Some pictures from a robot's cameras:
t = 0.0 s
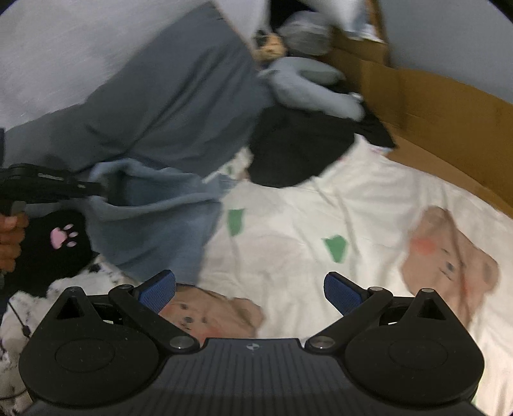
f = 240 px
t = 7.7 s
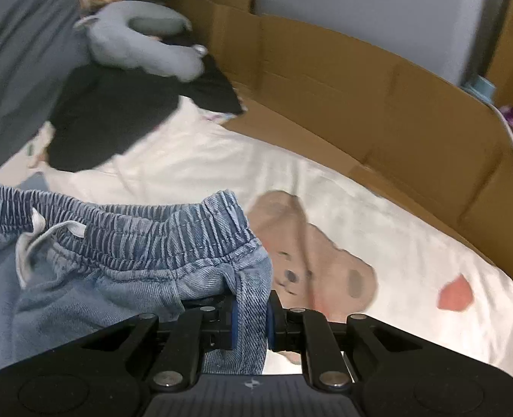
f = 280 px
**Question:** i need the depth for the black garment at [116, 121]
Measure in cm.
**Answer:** 42.4 cm

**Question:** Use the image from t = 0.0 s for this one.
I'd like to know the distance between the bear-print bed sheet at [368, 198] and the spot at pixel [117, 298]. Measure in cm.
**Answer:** 44.7 cm

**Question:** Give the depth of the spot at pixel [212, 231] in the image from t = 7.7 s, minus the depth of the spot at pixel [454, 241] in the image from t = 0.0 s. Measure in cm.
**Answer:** -15.2 cm

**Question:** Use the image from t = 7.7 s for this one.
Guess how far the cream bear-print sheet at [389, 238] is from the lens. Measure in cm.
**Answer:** 35.1 cm

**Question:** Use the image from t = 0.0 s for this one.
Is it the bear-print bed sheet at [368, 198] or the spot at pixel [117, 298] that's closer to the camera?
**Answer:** the spot at pixel [117, 298]

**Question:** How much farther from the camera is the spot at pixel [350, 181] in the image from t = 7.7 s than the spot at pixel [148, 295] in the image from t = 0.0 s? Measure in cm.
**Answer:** 32.3 cm

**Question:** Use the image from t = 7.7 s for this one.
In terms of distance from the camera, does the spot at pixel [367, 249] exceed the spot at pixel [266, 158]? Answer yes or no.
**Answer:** no

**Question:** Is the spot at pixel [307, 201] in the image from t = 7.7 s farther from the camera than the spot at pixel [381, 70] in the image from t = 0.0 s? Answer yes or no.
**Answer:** no

